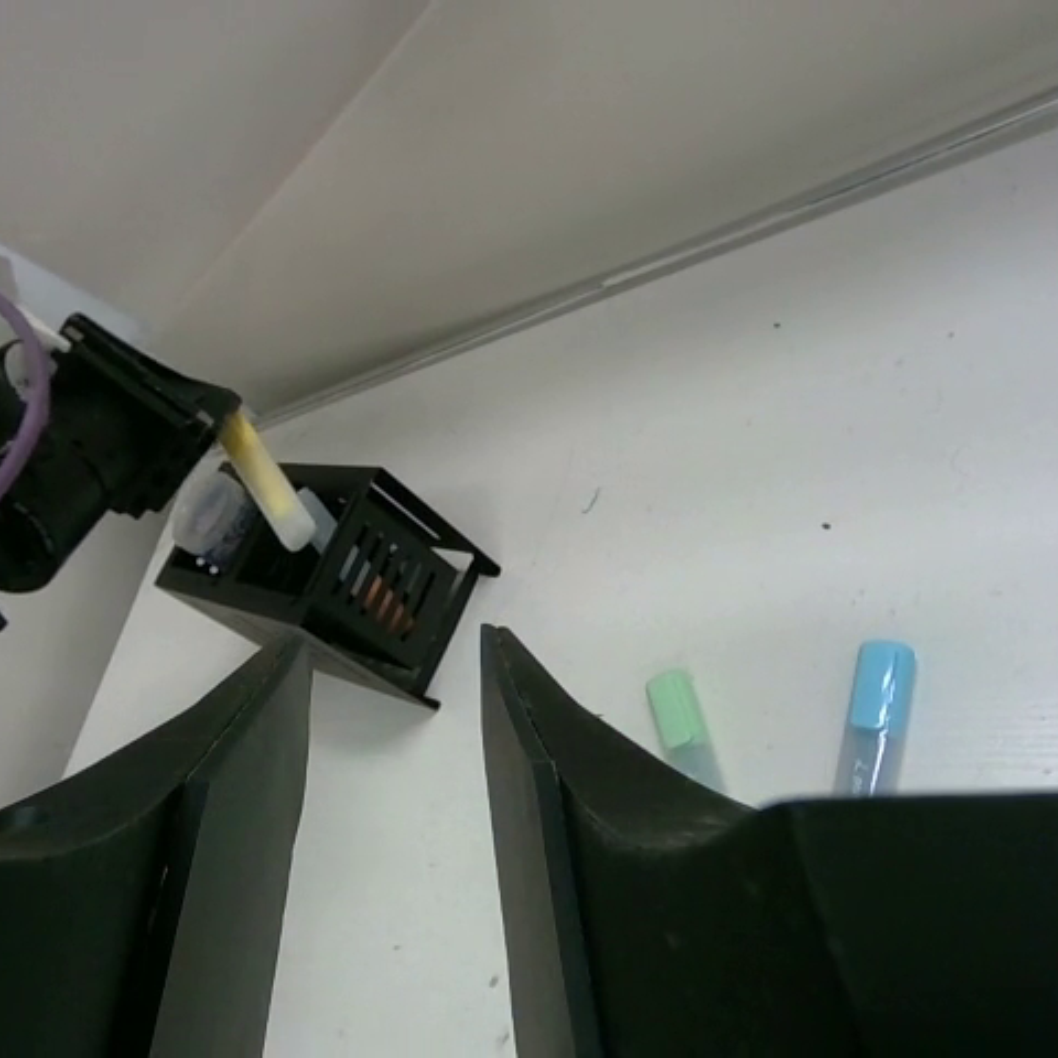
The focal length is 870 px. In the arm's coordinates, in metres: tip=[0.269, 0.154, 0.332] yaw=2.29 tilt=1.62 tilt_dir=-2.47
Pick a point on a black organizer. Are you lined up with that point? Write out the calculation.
Black organizer: at (378, 576)
Spot straight below the gripper: (922, 1031)
Error right in the image ~ -0.191 m
Error up in the image ~ 0.264 m
Image right, in the arm's axes = (cos(yaw), sin(yaw)) = (cos(2.29), sin(2.29)) = (-0.659, 0.752)
Image up, in the arm's axes = (-sin(yaw), cos(yaw)) = (-0.752, -0.659)
Move = error right * image right + error up * image up = -0.191 * (-0.659, 0.752) + 0.264 * (-0.752, -0.659) = (-0.073, -0.318) m
New position = tip + move = (0.269, 0.154) + (-0.073, -0.318) = (0.196, -0.164) m
Length of the move = sqrt((-0.073)**2 + (-0.318)**2) = 0.326 m
Lined up (within 0.02 m)? 0.326 >= 0.02, so no
